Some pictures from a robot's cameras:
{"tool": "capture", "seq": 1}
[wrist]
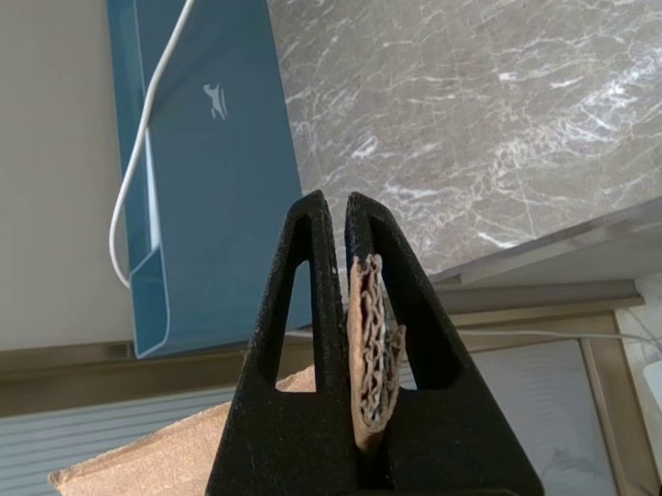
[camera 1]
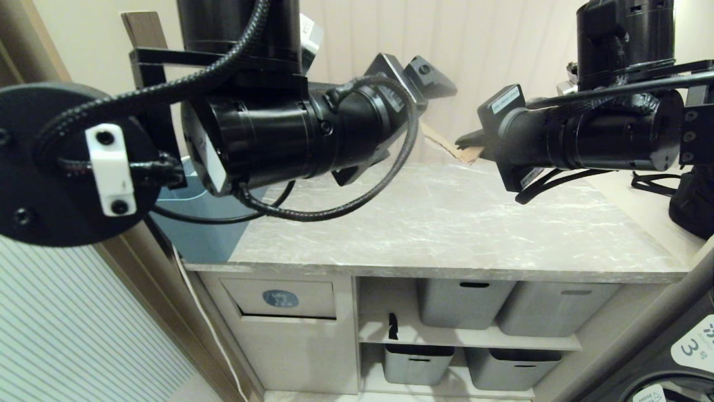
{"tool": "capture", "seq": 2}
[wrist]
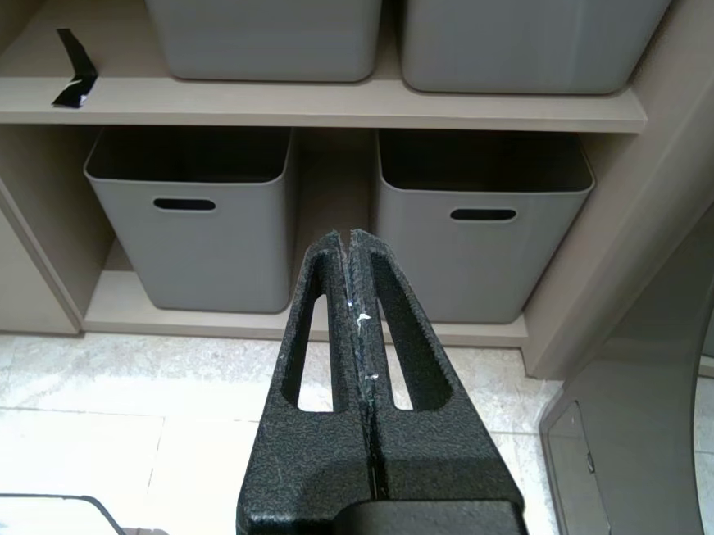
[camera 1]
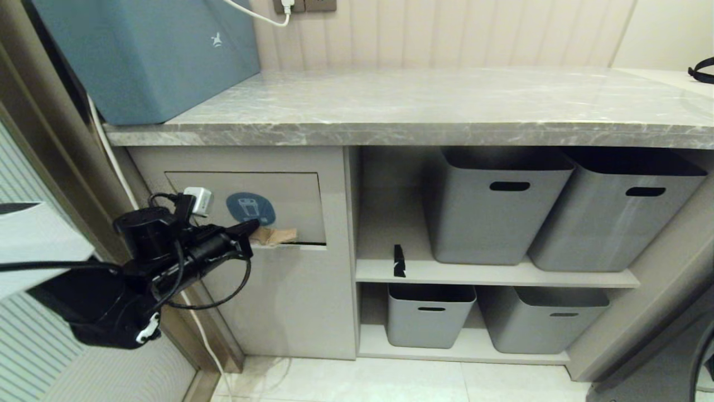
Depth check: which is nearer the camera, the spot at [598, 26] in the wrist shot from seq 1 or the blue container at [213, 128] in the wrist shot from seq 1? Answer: The spot at [598, 26] in the wrist shot from seq 1
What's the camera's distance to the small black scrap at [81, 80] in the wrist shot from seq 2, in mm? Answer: 589 mm
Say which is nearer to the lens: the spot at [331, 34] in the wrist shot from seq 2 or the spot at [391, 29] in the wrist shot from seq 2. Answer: The spot at [331, 34] in the wrist shot from seq 2
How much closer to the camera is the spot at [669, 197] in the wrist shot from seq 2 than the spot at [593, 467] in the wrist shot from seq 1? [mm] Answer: 596 mm
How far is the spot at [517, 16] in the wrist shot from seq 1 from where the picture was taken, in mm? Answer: 471 mm
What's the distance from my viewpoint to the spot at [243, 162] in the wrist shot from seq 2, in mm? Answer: 905 mm
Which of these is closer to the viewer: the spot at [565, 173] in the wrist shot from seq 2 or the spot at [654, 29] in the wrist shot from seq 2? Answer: The spot at [654, 29] in the wrist shot from seq 2
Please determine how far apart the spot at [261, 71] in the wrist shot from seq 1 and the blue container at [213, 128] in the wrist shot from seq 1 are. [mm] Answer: 124 mm
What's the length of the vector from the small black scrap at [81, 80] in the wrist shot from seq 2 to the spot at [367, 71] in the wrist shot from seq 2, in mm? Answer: 335 mm
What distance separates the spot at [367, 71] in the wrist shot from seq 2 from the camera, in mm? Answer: 602 mm
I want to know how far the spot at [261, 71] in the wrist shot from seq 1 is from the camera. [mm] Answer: 755 mm
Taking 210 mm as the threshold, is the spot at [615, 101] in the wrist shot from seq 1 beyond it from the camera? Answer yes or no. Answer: Yes
